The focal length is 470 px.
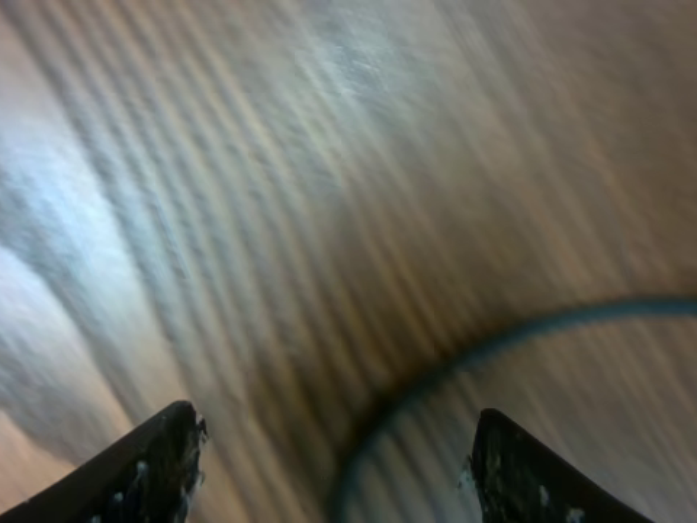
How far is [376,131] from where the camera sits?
104 millimetres

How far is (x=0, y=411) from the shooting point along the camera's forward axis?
0.118 m

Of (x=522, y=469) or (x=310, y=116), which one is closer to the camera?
(x=522, y=469)

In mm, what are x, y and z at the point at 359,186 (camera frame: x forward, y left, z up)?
(106, -2, 17)

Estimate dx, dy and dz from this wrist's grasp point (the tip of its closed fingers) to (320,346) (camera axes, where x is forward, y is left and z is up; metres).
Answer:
(0.016, 0.004, 0.014)

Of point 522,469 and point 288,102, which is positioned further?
point 288,102

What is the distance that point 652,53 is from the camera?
99 millimetres

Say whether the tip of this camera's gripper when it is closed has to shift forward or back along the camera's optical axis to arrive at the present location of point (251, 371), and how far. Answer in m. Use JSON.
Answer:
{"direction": "forward", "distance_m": 0.018}

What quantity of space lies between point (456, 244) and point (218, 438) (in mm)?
74

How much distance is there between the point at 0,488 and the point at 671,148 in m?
0.183

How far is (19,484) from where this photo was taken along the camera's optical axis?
12.1cm

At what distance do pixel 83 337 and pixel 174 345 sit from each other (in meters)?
0.023

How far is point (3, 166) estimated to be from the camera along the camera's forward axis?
4.28 inches

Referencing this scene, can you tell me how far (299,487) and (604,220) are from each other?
0.096 metres

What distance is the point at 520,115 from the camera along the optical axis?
10.2cm

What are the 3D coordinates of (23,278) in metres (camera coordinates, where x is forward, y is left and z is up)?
(0.112, 0.079, -0.004)

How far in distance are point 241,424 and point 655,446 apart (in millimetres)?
99

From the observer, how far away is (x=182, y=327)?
0.112m

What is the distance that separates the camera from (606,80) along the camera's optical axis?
10.0cm

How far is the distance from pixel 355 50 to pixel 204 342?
7.5 cm

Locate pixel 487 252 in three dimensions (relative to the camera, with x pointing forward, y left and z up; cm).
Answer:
(10.6, -3.1, 0.2)

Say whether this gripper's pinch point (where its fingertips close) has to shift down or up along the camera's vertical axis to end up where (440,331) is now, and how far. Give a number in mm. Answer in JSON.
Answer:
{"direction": "up", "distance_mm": 18}

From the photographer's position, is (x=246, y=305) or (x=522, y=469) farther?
(x=246, y=305)

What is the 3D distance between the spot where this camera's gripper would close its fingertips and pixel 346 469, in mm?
26

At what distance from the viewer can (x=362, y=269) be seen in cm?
10.8
